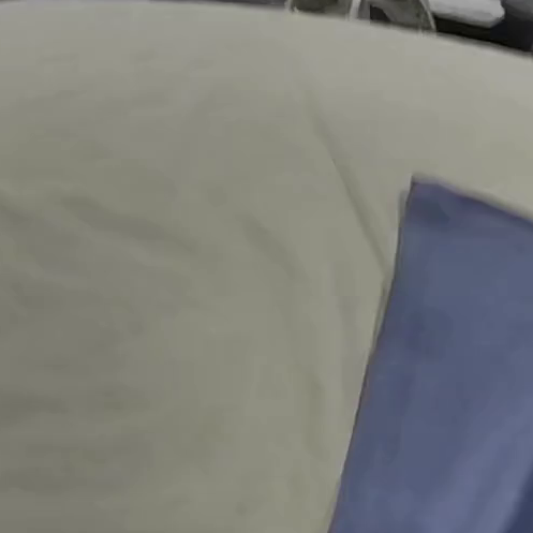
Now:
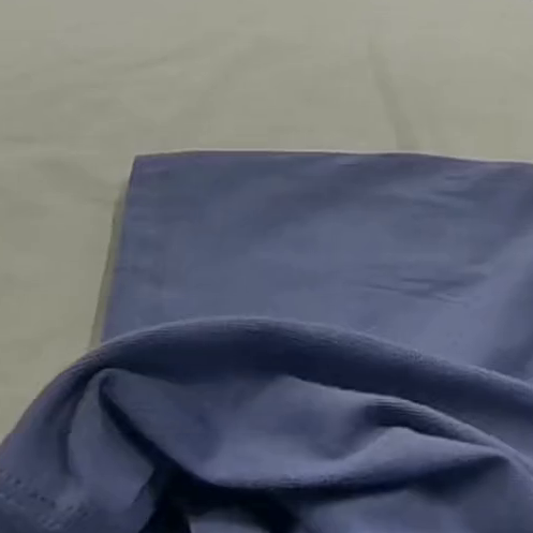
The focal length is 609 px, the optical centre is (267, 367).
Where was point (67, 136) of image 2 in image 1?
[75, 173]
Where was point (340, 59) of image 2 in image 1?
[286, 107]
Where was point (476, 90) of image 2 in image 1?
[401, 136]
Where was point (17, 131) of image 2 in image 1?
[27, 166]
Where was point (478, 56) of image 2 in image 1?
[398, 102]
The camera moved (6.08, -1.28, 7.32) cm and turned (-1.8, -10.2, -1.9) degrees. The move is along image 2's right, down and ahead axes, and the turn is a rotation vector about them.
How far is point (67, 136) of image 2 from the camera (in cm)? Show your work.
Match in image 1: (75, 173)
Lens distortion: too large to triangulate
Estimated depth ≈ 32.5 cm
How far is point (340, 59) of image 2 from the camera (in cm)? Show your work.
Match in image 1: (286, 107)
Lens distortion: too large to triangulate
Estimated depth ≈ 42.8 cm
